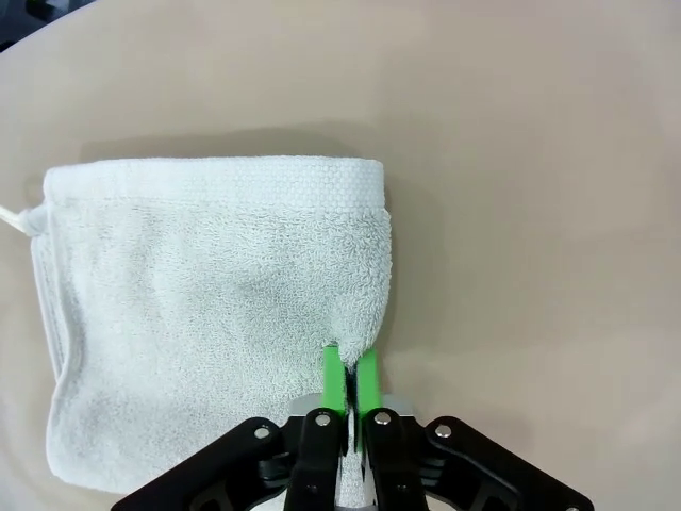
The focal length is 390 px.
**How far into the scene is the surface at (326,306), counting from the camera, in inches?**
around 5.5 inches

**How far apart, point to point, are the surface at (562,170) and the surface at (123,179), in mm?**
around 182 millimeters

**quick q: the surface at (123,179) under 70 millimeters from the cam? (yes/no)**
no

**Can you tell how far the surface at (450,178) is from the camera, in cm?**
around 14.9 centimeters

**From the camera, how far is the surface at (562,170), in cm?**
around 14.2 centimeters

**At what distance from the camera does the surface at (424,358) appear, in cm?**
around 16.6 centimeters

